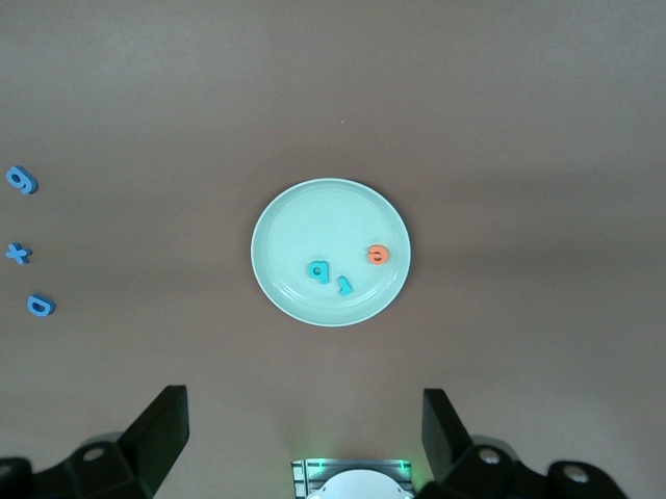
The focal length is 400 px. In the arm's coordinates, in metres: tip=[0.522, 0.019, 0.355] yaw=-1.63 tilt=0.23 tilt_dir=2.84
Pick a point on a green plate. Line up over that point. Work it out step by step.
Green plate: pixel (282, 222)
Spot straight below the gripper: (339, 203)
Error right in the image: about -0.072 m
Error up in the image: about -0.024 m
Image right, in the arm's axes = (cos(yaw), sin(yaw)) = (cos(-1.63), sin(-1.63)) = (-0.059, -0.998)
Image up, in the arm's axes = (-sin(yaw), cos(yaw)) = (0.998, -0.059)
Move = error right * image right + error up * image up = -0.072 * (-0.059, -0.998) + (-0.024) * (0.998, -0.059) = (-0.020, 0.073) m
Goal = tip + move = (0.522, 0.019) + (-0.020, 0.073) = (0.502, 0.092) m
Distance to move = sqrt((-0.020)^2 + 0.073^2) = 0.076 m
Lined up before the move (within 0.02 m)? 0.076 >= 0.02, so no
